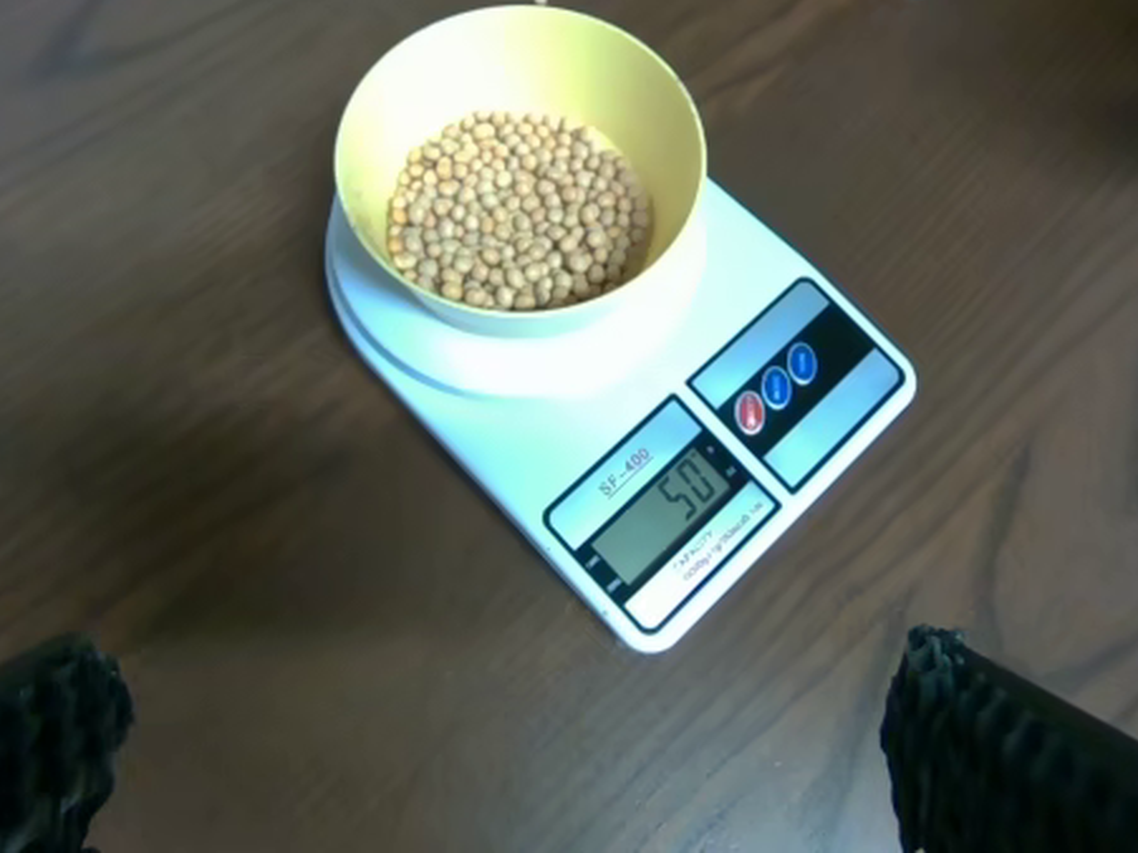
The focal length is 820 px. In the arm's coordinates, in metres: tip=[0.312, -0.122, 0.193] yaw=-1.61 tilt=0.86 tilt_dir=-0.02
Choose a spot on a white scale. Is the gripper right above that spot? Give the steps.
White scale: at (652, 432)
Spot straight below the gripper: (516, 729)
Error right in the picture ≈ 0.048 m
Error up in the picture ≈ 0.099 m
Picture right, in the arm's axes = (cos(yaw), sin(yaw)) = (cos(-1.61), sin(-1.61)) = (-0.039, -0.999)
Picture up, in the arm's axes = (-sin(yaw), cos(yaw)) = (0.999, -0.039)
Move = error right × picture right + error up × picture up = 0.048 × (-0.039, -0.999) + 0.099 × (0.999, -0.039) = (0.097, -0.052) m
New position = tip + move = (0.312, -0.122) + (0.097, -0.052) = (0.409, -0.174) m
Length of the move = √(0.097² + (-0.052)²) = 0.110 m
Lined up (within 0.02 m)? 0.110 ≥ 0.02, so no
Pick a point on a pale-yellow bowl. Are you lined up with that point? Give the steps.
Pale-yellow bowl: at (500, 59)
Spot straight below the gripper: (516, 729)
Error right in the picture ≈ -0.007 m
Error up in the picture ≈ 0.224 m
Picture right, in the arm's axes = (cos(yaw), sin(yaw)) = (cos(-1.61), sin(-1.61)) = (-0.039, -0.999)
Picture up, in the arm's axes = (-sin(yaw), cos(yaw)) = (0.999, -0.039)
Move = error right × picture right + error up × picture up = -0.007 × (-0.039, -0.999) + 0.224 × (0.999, -0.039) = (0.224, -0.002) m
New position = tip + move = (0.312, -0.122) + (0.224, -0.002) = (0.536, -0.124) m
Length of the move = √(0.224² + (-0.002)²) = 0.224 m
Lined up (within 0.02 m)? 0.224 ≥ 0.02, so no
